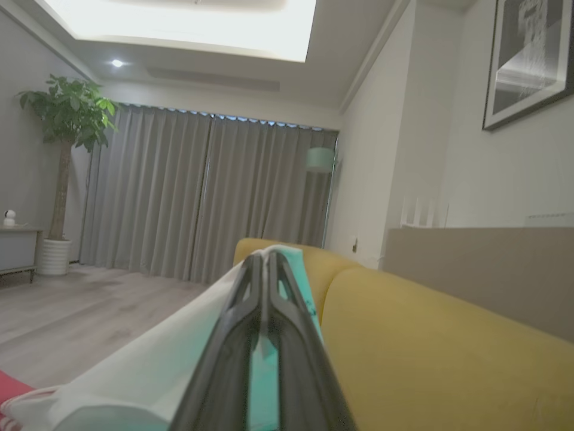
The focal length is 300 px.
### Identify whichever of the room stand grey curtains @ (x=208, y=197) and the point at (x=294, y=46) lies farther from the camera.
room stand grey curtains @ (x=208, y=197)

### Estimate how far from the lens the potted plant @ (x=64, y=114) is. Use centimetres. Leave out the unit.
264.7

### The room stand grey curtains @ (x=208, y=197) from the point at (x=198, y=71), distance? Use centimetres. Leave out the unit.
137.5

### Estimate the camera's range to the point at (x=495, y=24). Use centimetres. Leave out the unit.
139.2

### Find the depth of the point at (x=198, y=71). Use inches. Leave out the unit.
126.8

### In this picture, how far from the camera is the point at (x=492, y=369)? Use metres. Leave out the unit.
0.407

